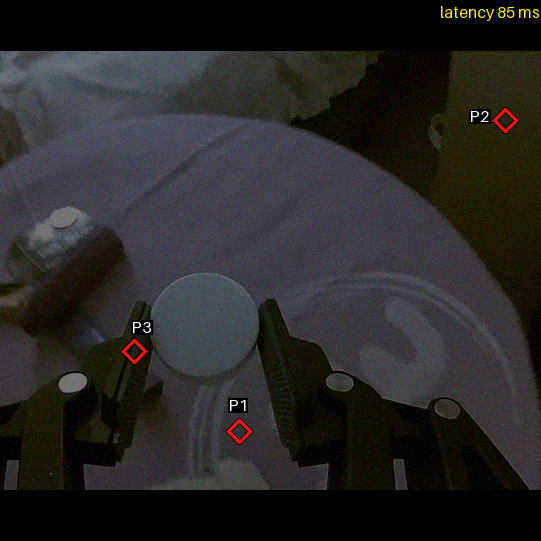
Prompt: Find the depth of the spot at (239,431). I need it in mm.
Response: Estimated at 166 millimetres.

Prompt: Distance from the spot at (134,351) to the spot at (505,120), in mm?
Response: They're about 666 millimetres apart.

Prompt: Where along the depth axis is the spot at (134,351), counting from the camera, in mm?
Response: Roughly 92 millimetres from the viewpoint.

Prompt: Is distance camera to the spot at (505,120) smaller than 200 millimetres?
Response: No

